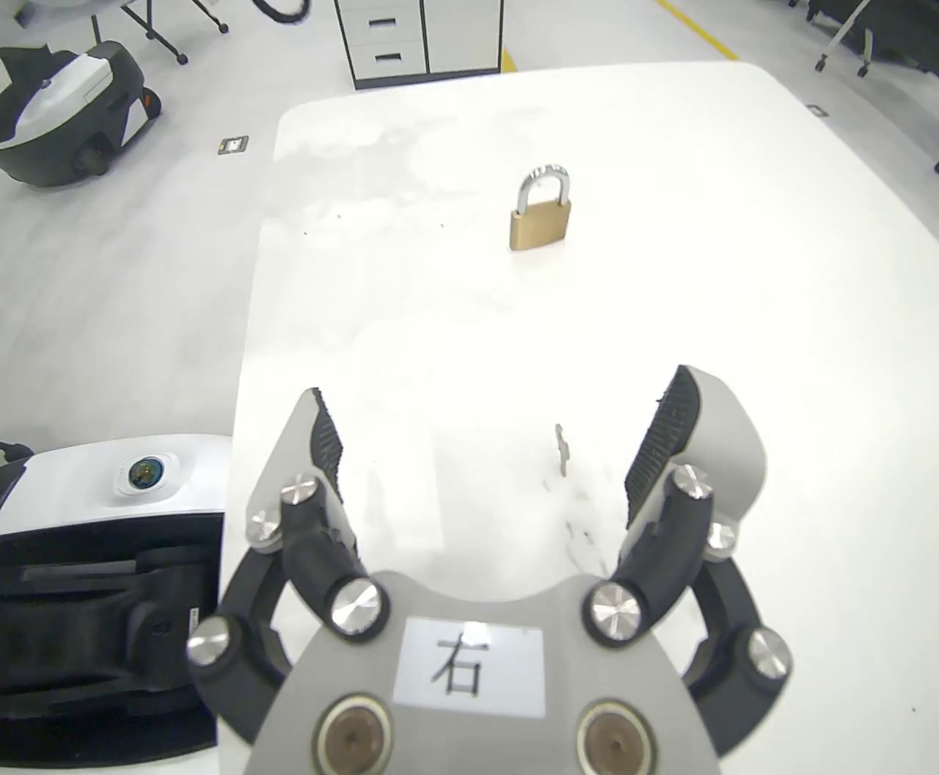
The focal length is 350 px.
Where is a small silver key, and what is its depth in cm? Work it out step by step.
Position in the image: (561, 450)
Edge pixels: (560, 424), (566, 476)
Size in the image = sqrt((566 - 560)**2 + (476 - 424)**2) = 52 px
Real size ~ 2.9 cm
Distance = focal length * real size / size in the image = 350 * 2.9 / 52 = 19.5 cm
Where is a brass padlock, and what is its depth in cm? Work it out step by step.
Position in the image: (541, 213)
Edge pixels: (538, 247), (543, 166)
Size in the image = sqrt((543 - 538)**2 + (247 - 166)**2) = 81 px
Real size ~ 5.9 cm
Distance = focal length * real size / size in the image = 350 * 5.9 / 81 = 25.5 cm
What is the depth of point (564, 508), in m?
0.188
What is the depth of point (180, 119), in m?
1.664
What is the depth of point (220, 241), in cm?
123.2
